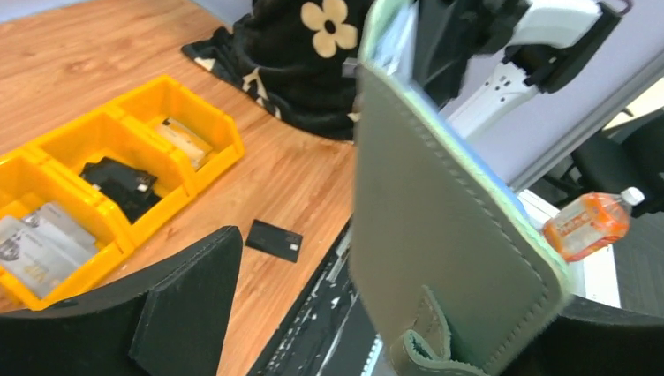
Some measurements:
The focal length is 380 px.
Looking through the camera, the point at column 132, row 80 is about 69.6 centimetres away.
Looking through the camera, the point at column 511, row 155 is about 88.6 centimetres away.
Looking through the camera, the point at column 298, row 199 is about 67.2 centimetres away.
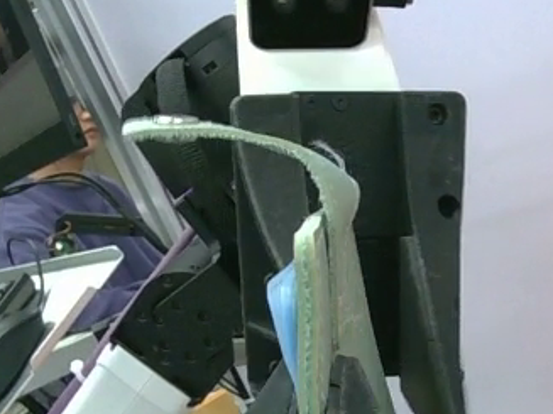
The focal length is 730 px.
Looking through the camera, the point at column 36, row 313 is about 59.0 centimetres away.
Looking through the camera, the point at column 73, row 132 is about 57.0 centimetres away.
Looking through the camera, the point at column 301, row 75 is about 25.7 centimetres away.
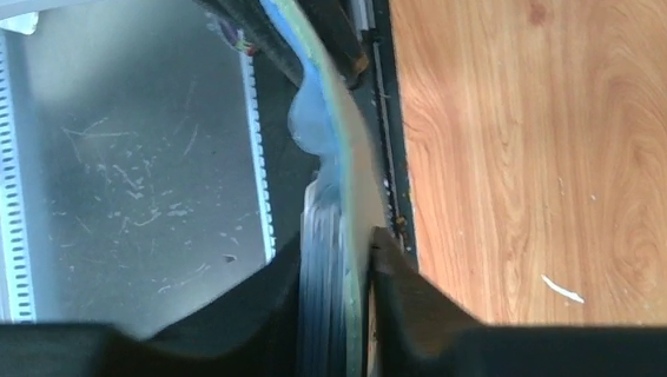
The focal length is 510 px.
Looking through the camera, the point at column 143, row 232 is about 54.7 centimetres away.
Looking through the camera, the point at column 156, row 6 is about 52.6 centimetres away.
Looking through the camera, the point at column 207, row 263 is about 51.1 centimetres away.
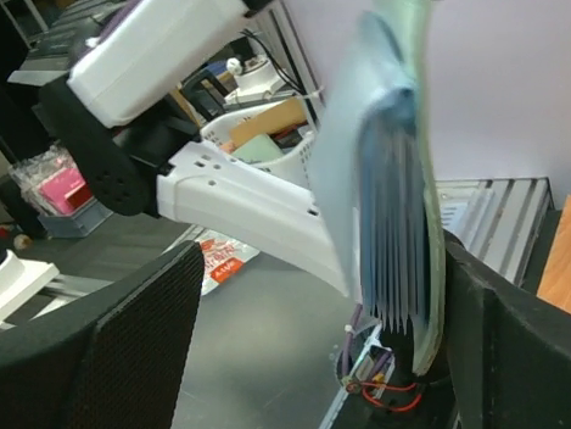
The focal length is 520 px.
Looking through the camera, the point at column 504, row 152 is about 65.3 centimetres away.
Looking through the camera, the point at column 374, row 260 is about 12.7 centimetres away.
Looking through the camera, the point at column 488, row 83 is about 61.1 centimetres away.
